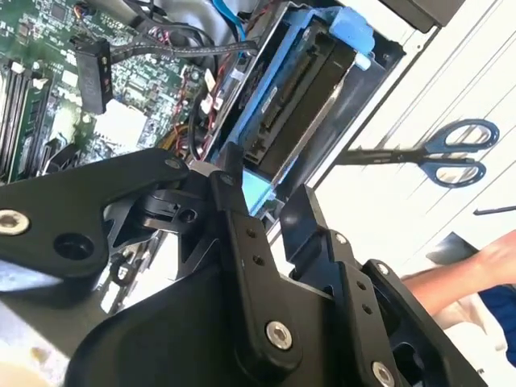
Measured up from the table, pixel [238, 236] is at 28cm.
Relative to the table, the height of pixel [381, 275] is 27cm.
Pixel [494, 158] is 0cm above the table.
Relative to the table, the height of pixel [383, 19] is 16cm.
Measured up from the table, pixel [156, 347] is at 31cm.
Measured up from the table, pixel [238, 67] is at 10cm.
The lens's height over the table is 35cm.
